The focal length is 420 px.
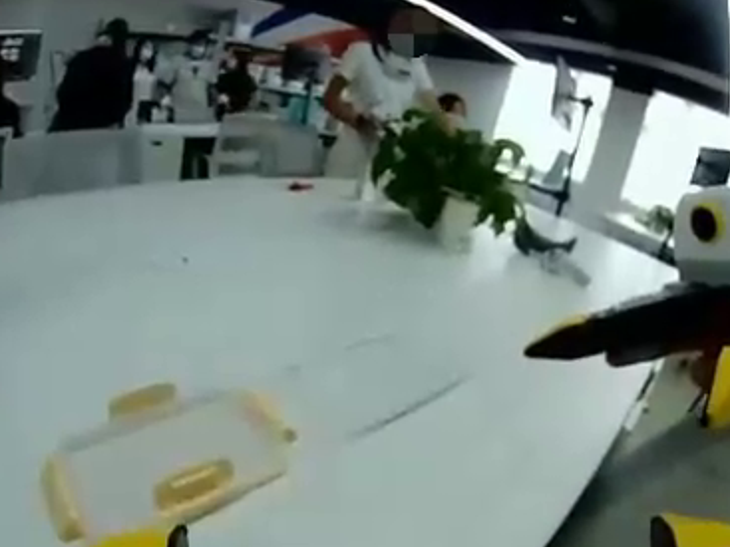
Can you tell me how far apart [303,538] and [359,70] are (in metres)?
1.681

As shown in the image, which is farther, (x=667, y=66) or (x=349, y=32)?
(x=349, y=32)

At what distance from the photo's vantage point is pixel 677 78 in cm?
389.5

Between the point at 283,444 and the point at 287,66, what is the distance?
4468 mm

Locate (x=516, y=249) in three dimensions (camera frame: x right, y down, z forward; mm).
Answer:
(394, -69, 1063)

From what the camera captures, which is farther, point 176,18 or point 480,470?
point 176,18

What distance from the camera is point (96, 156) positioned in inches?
38.99

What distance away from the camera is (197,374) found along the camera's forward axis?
0.372 m

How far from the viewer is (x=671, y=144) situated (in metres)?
4.168

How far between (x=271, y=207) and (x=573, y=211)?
495.7cm

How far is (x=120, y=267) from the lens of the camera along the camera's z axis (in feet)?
1.833

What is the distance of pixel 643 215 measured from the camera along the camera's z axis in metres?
4.254

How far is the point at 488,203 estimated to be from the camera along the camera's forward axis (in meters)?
0.896

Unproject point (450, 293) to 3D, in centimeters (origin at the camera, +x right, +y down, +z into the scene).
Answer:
(13.8, 3.1, 67.5)

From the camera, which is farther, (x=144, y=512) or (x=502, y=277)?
(x=502, y=277)

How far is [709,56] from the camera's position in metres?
3.245

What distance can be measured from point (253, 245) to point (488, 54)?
6.198 metres
